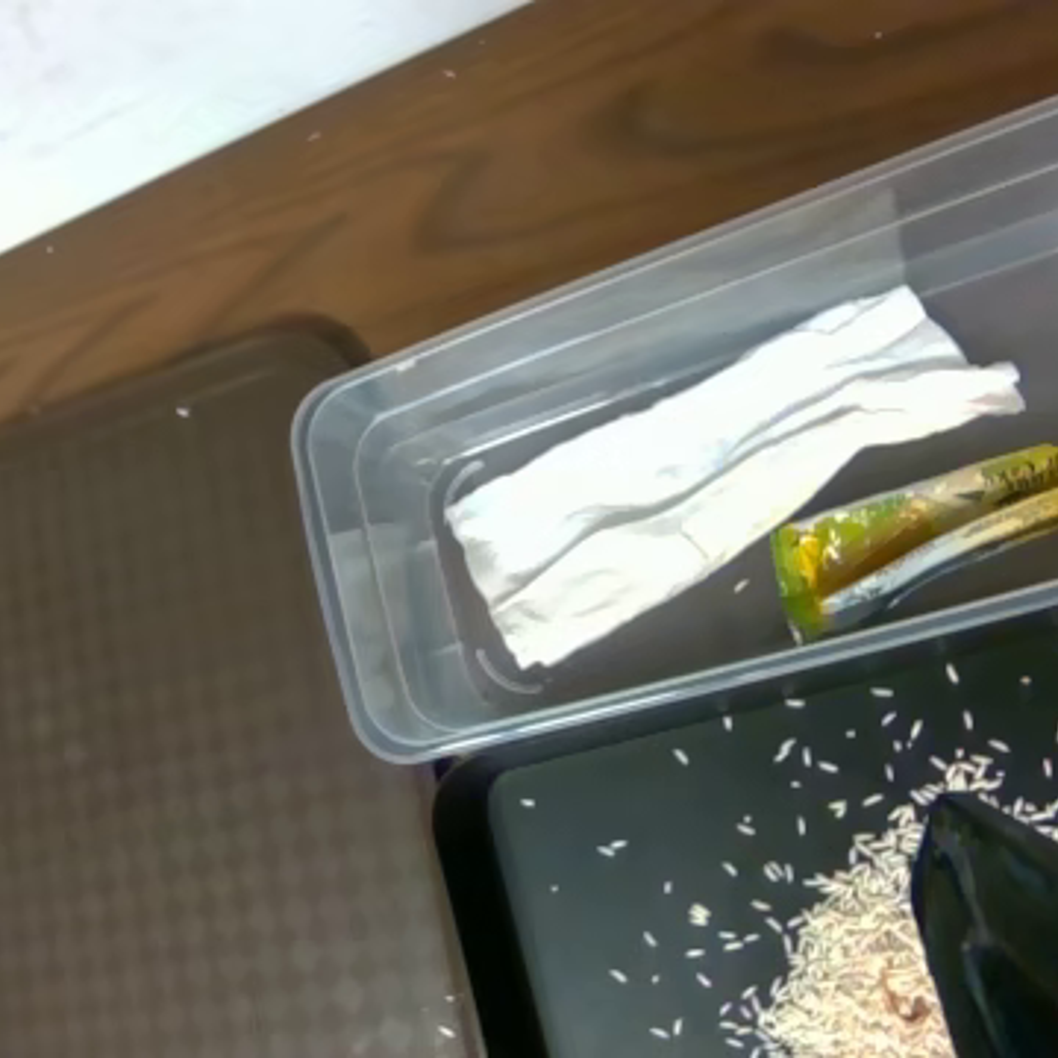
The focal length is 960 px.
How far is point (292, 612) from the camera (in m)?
0.433
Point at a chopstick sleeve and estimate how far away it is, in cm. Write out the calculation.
Pixel: (692, 483)
Opposite edges: (482, 595), (949, 341)
Size in pixels = √((949 - 482)² + (595 - 341)²) = 532 px
Physical size ≈ 19.7 cm
Depth = focal length · physical size / size in pixels = 960 · 19.7 / 532 = 35.5 cm
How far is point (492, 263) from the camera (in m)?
0.429
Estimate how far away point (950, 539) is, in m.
0.323
